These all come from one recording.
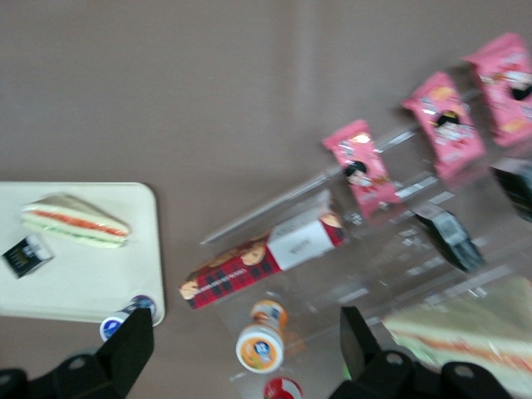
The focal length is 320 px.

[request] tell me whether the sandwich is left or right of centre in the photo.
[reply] Left.
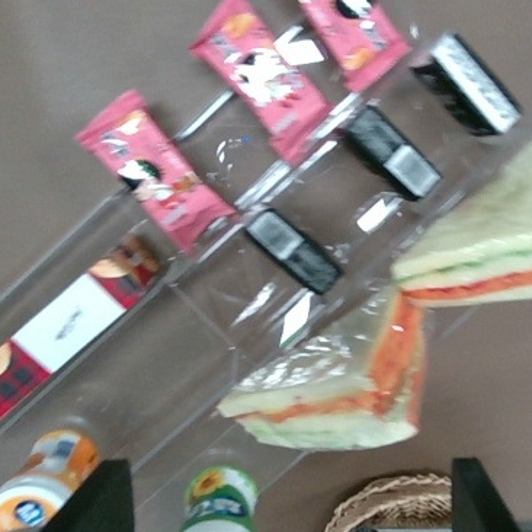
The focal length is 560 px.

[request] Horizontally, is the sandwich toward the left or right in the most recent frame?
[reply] Right.
